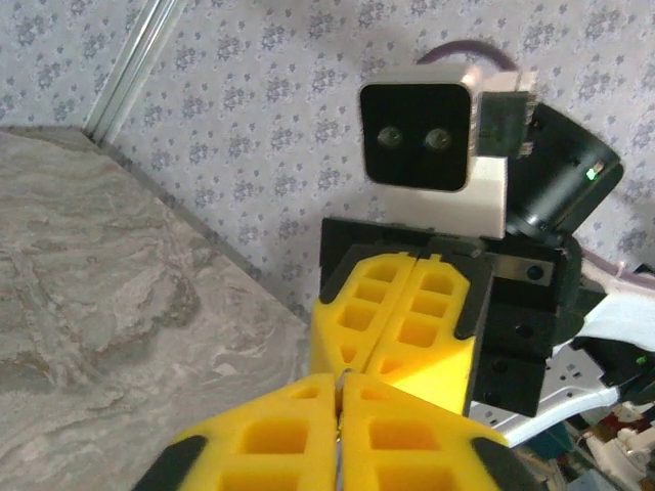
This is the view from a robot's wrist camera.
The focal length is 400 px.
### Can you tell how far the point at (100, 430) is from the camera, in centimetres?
The camera is 39.1 cm from the point at (100, 430).

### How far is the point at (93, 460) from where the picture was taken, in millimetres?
Approximately 368 mm.

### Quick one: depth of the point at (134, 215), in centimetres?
It's 66.8 cm away.

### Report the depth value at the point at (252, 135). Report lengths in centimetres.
73.5 cm, roughly.

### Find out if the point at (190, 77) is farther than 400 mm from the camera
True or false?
True

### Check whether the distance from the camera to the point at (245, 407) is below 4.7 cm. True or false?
False

